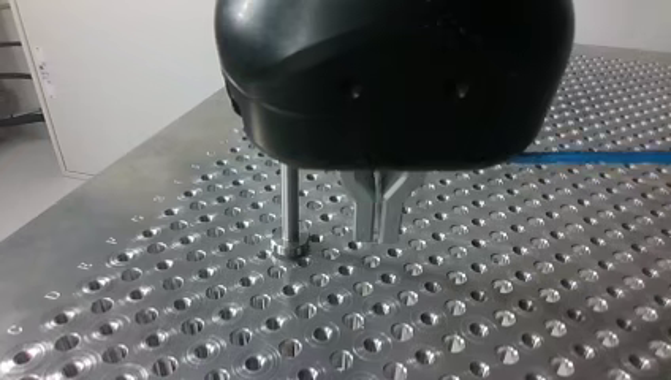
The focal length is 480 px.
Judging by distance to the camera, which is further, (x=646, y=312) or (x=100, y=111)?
(x=100, y=111)

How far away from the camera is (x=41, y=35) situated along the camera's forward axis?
4.417 ft

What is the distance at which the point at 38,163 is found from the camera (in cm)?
165.9

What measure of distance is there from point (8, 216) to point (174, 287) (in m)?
1.484

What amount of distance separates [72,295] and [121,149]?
4.660 ft

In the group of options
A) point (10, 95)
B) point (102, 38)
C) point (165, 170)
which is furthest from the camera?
point (10, 95)

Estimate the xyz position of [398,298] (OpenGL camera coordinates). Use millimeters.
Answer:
(26, -43, -210)

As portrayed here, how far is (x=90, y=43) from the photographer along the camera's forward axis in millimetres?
1321

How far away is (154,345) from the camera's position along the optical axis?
183mm

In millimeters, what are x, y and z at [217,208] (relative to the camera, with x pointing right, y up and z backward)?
(-67, -4, -264)

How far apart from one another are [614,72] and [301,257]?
467 millimetres

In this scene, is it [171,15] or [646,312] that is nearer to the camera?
[646,312]

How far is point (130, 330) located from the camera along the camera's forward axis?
18.9cm

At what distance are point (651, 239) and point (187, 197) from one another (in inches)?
10.01

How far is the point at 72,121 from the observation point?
1477mm

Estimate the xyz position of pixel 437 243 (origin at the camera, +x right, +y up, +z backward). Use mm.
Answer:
(50, -22, -246)

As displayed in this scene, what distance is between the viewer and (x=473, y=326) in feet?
0.650

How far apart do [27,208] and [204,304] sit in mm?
1509

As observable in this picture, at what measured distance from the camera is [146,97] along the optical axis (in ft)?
4.493

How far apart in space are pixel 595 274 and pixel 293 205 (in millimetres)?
148

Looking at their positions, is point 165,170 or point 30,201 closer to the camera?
point 165,170

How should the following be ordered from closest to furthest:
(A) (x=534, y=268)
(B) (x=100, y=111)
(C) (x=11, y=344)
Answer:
(C) (x=11, y=344)
(A) (x=534, y=268)
(B) (x=100, y=111)

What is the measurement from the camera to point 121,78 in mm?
1358
